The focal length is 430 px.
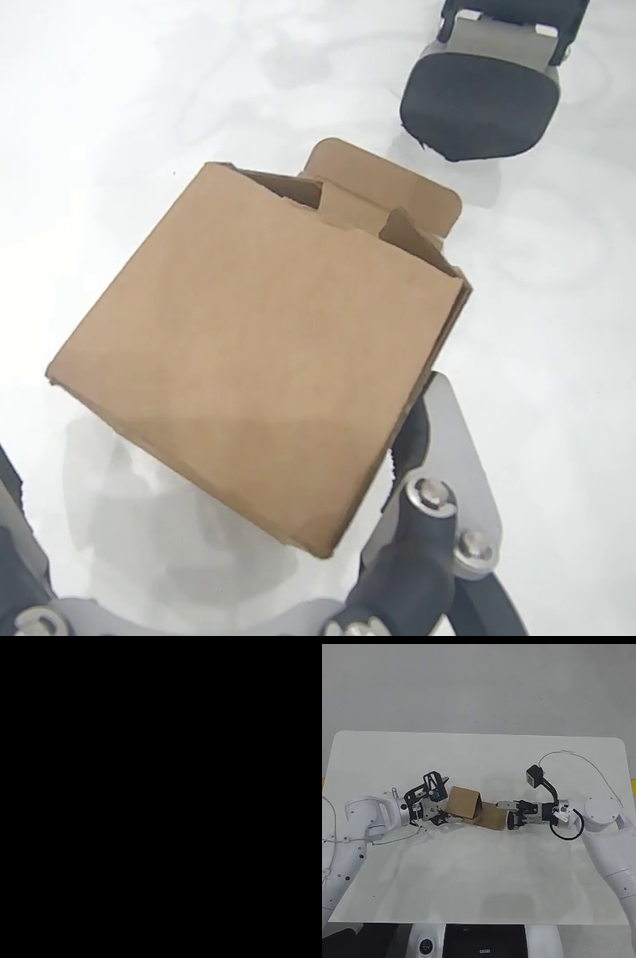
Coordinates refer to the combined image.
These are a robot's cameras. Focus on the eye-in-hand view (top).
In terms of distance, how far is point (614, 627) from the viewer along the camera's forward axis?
0.560 ft

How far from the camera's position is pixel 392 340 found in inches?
4.41

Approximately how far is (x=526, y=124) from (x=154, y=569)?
232mm

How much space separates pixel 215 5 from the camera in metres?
0.292

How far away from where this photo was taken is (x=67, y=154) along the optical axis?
0.222 m

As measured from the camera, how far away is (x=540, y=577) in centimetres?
17.3

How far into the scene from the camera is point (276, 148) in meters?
0.245

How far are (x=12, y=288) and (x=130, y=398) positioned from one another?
0.143m

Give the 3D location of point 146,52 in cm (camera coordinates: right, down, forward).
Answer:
(-10.6, -17.0, 26.5)

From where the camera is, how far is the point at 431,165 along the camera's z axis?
25.5cm

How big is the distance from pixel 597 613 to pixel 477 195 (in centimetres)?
19.1

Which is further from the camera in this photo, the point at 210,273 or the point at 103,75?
the point at 103,75

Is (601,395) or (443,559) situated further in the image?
(601,395)

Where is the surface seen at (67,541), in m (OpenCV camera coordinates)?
(-0.094, 0.087, 0.142)

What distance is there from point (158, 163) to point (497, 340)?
19.0 centimetres

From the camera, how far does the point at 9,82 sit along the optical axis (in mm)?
240

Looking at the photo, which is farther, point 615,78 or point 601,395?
point 615,78

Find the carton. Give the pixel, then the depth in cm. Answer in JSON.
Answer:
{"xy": [263, 359], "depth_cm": 10.1}
